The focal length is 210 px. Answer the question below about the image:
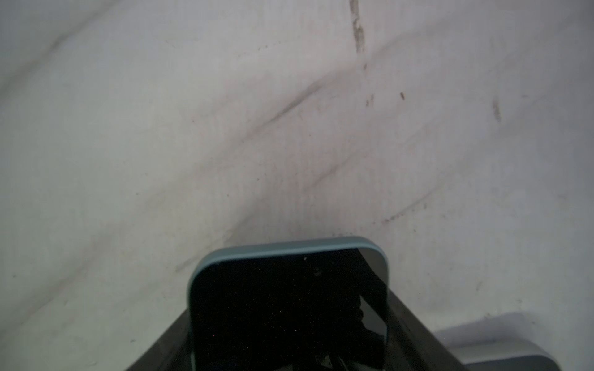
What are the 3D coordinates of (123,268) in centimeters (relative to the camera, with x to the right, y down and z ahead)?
(-8.4, 4.0, 10.3)

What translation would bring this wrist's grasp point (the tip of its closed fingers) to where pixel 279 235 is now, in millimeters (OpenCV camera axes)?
(-7, -26, 7)

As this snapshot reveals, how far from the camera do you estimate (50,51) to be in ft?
0.333

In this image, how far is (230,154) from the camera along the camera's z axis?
0.333 ft

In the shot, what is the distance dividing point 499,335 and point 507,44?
0.131m

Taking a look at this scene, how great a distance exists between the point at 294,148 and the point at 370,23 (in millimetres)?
67

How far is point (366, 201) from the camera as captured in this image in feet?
0.332

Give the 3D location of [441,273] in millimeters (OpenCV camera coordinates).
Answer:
(72, 42, 101)

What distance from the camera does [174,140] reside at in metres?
0.102

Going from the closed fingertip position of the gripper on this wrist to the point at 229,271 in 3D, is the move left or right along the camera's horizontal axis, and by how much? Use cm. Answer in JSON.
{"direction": "left", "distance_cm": 2.4}

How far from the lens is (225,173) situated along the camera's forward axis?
0.102 metres

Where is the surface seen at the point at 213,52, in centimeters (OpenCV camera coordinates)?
(-3.9, -5.8, 10.1)

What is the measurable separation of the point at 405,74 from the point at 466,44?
0.032m

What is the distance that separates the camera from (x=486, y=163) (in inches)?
3.95

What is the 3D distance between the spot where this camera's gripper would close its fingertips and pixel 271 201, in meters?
0.044

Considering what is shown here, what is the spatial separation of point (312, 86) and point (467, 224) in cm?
9.8

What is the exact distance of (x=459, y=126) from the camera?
0.100 m

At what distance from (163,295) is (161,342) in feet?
0.144

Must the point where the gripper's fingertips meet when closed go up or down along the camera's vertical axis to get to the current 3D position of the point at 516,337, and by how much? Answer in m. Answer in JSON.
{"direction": "down", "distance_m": 0.020}

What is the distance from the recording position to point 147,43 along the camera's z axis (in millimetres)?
101

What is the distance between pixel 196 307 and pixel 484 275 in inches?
5.12

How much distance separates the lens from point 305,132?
0.331 ft
